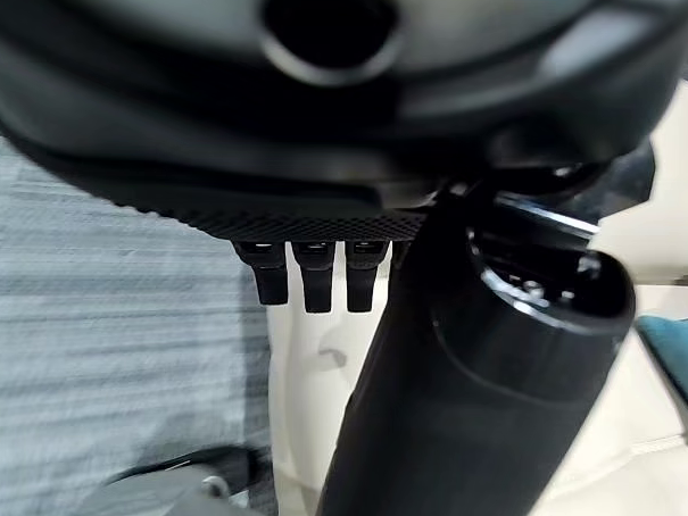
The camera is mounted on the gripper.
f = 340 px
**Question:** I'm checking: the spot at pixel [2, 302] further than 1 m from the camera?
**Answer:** No.

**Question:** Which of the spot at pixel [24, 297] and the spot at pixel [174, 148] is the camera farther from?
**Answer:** The spot at pixel [24, 297].

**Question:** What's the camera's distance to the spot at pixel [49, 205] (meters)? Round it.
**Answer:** About 0.68 m.

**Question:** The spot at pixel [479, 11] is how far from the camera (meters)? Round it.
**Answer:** About 0.04 m.

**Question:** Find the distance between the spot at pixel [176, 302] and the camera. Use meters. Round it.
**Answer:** About 0.66 m.

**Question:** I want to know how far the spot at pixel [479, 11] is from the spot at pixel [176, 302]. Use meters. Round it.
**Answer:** About 0.71 m.

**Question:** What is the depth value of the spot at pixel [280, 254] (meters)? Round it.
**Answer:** About 0.13 m.

